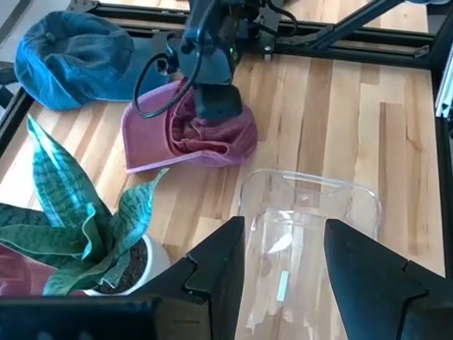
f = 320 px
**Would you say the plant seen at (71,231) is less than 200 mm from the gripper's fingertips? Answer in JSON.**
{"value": false}

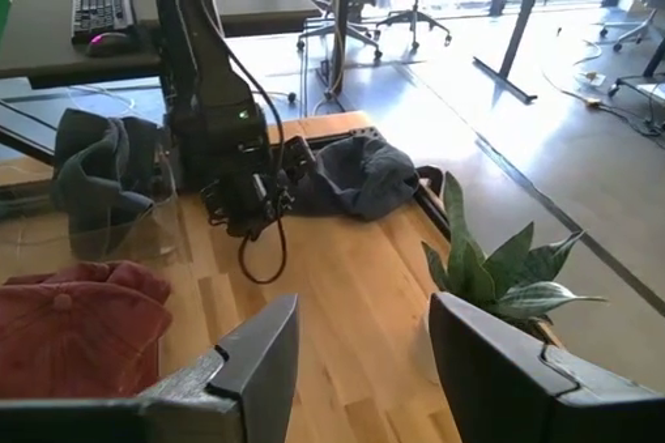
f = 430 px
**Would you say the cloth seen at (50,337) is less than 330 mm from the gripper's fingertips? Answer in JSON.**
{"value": false}

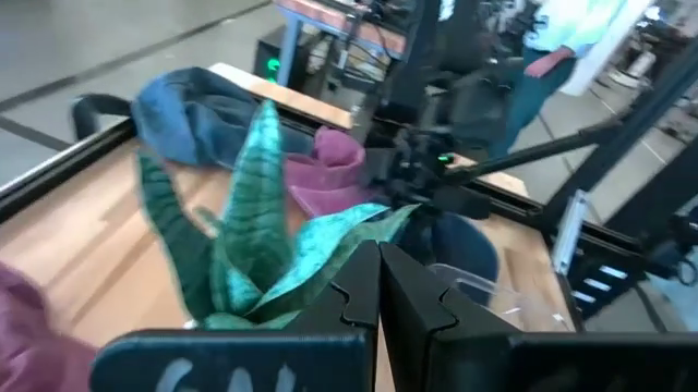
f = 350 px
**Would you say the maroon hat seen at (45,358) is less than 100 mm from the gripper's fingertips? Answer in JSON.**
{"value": false}

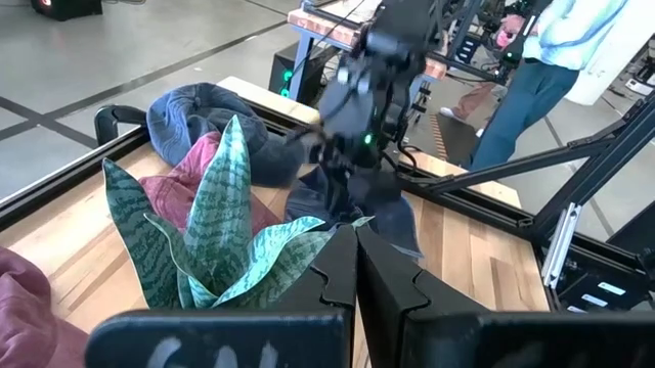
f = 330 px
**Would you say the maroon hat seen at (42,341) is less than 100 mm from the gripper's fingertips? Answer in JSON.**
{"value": false}

